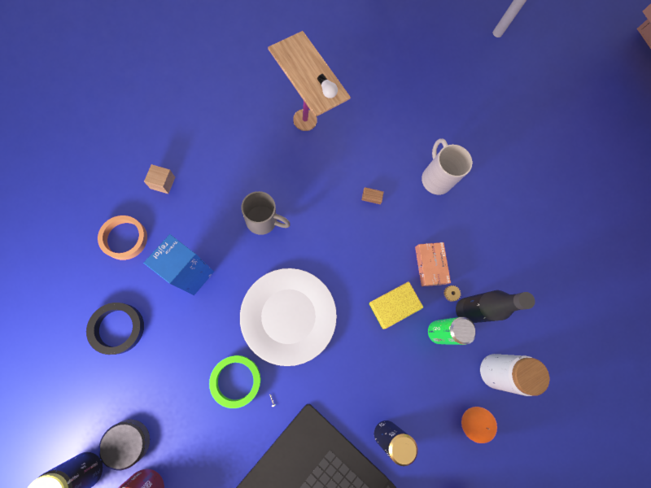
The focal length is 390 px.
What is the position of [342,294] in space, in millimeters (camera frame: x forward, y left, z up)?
(889, -40, -116)

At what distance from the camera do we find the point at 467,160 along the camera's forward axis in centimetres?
89.5

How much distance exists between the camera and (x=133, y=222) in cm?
85.9

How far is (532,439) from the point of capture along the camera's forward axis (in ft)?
2.794

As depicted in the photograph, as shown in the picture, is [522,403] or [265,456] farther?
[522,403]

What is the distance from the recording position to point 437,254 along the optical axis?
35.58 inches

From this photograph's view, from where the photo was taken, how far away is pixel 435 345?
881 mm

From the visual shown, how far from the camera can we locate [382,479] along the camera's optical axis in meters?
0.793

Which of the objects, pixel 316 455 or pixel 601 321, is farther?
pixel 601 321

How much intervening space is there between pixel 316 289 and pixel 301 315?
6.9 cm

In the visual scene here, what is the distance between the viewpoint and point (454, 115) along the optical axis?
3.390ft

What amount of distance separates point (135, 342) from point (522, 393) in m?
0.783

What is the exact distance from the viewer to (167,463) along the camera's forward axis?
774 mm

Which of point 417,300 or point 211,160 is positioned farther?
point 211,160

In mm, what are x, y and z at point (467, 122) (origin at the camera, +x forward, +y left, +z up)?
(1032, -377, 323)

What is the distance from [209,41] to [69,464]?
0.989 meters

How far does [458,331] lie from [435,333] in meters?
0.083
